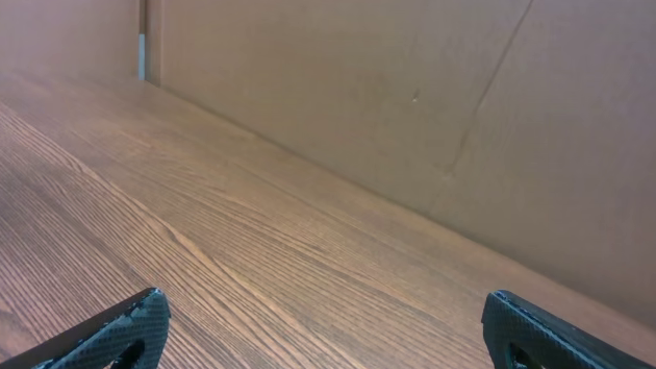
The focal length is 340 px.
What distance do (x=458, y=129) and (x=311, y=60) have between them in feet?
1.015

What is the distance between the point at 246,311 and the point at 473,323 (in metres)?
0.266

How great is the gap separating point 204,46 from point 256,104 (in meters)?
0.208

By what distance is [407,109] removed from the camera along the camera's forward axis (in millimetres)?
592

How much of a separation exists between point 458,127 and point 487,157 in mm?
68

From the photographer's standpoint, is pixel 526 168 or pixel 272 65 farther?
pixel 272 65

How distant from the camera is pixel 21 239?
332mm

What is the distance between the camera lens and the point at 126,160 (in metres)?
0.528

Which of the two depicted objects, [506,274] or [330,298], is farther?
[506,274]

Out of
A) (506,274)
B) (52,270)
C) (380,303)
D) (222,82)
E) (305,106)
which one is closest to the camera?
(52,270)

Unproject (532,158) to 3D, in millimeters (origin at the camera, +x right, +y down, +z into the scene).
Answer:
(313, -39, 516)

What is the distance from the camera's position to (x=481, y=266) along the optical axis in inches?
20.67

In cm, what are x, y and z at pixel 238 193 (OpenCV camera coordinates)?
(-13.9, 1.4, 52.9)

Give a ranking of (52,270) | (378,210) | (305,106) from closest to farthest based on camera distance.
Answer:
(52,270), (378,210), (305,106)

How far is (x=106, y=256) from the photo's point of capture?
341mm

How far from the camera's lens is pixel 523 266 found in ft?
1.842

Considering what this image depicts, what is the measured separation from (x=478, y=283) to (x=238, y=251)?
0.336 m

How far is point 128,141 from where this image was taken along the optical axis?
1.927ft

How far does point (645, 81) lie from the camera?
42.5 cm

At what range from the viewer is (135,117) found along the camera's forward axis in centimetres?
69.6

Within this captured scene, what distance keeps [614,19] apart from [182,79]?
88.9 centimetres

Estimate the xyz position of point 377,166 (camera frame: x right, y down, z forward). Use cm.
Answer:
(9.6, -3.5, 65.8)

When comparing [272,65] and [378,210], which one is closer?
[378,210]
